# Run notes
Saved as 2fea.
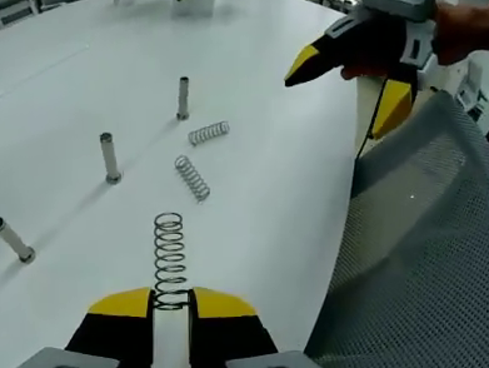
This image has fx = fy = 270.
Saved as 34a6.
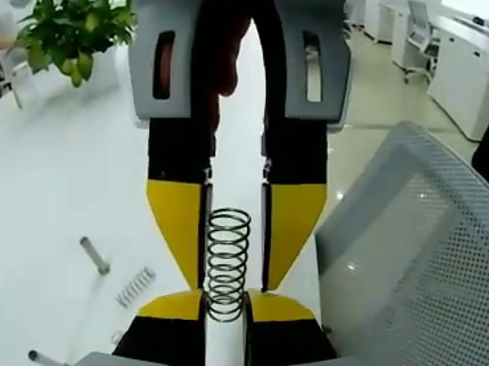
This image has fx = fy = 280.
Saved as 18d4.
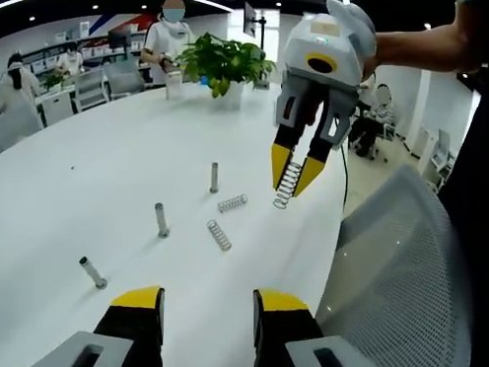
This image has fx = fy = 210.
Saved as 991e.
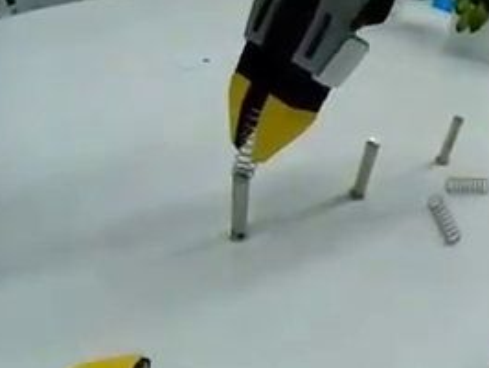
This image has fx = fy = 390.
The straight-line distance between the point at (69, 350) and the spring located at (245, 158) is seventeen centimetres.
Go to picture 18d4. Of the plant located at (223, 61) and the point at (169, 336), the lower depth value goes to the point at (169, 336).
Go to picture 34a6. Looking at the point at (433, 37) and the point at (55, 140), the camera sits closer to the point at (55, 140).
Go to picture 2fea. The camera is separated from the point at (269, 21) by seventy-nine centimetres.
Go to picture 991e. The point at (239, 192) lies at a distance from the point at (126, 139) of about nineteen centimetres.
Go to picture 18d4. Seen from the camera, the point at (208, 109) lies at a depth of eighty-three centimetres.
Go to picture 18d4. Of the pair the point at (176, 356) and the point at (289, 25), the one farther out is the point at (289, 25).
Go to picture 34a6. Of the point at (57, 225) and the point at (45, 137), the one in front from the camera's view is the point at (57, 225).
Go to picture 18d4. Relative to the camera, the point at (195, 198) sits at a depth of thirty-six centimetres.
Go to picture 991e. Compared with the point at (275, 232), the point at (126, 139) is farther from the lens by ten centimetres.
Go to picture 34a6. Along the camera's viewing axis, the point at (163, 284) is twenty-eight centimetres out.
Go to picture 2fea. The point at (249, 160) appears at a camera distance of thirty-one centimetres.
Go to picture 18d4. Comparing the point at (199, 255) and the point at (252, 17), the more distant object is the point at (252, 17).
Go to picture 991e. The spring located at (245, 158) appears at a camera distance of twenty-five centimetres.
